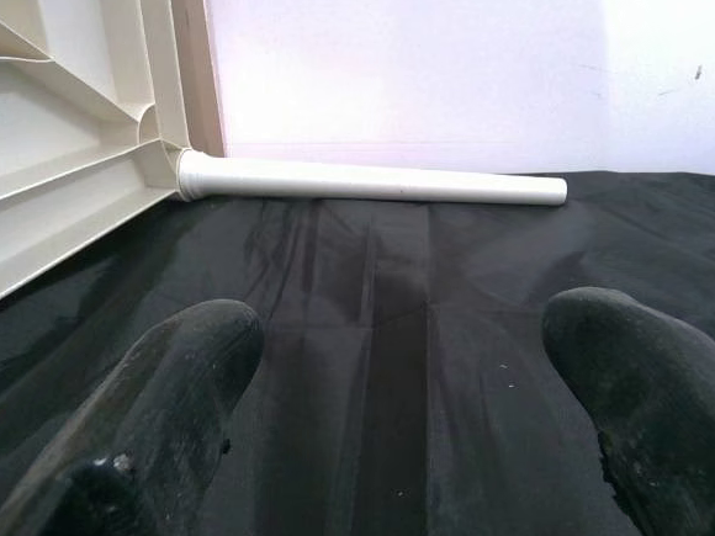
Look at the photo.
Operator: What's the distance to the spot at (204, 435) from the camera position in centimetres? Answer in JSON.
Robot: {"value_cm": 7.3}
Operator: How far does the spot at (118, 133) lie from the point of view of this shot in centimetres? Answer in JSON.
Robot: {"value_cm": 37.6}
Operator: the spot at (178, 487) vs the spot at (171, 96), which is further away
Answer in JSON.
Robot: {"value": "spot at (171, 96)"}
